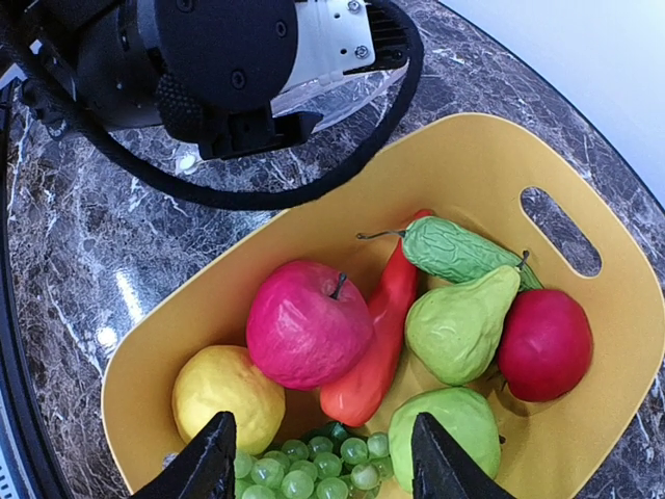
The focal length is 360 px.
Sweeping right in the camera image, does the gripper travel toward or away from the yellow round fruit at (220,379)?
=> Away from
If you push the yellow round fruit at (220,379) sideways from its right side, as seen from the camera, does it move toward the gripper or away from the gripper?
=> Away from the gripper
